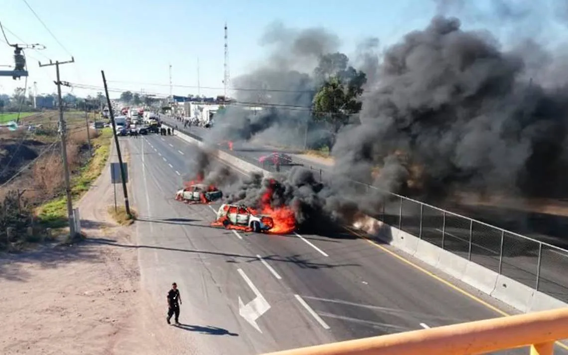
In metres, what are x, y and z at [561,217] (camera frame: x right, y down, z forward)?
(15.97, 2.31, 28.16)

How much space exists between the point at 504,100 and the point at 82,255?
961 inches

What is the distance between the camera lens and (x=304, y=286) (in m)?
17.3

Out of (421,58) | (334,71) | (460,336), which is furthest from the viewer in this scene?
(334,71)

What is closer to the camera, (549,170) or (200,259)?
(200,259)

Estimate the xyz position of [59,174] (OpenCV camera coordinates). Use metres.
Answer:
(-22.40, -0.32, 48.88)

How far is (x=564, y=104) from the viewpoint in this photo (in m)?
28.9

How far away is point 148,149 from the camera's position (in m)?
67.7

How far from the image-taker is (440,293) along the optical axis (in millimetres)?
16484

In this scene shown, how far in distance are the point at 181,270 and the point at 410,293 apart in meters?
8.99

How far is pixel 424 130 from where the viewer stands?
3077cm

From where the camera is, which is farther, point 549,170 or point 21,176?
point 21,176

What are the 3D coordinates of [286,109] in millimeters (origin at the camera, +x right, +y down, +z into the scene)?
(435, -10728, 77812)

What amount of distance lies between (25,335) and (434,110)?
82.1 ft

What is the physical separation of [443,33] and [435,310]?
2221cm

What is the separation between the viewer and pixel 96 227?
28234 millimetres

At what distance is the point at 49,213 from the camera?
32.4m

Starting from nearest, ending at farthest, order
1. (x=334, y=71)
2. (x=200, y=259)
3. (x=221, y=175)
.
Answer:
(x=200, y=259)
(x=221, y=175)
(x=334, y=71)

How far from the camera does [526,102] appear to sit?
92.9ft

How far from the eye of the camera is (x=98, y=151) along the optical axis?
69250 millimetres

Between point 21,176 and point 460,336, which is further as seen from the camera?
point 21,176

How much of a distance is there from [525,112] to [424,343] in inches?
1174

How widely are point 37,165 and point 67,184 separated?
33.5 metres
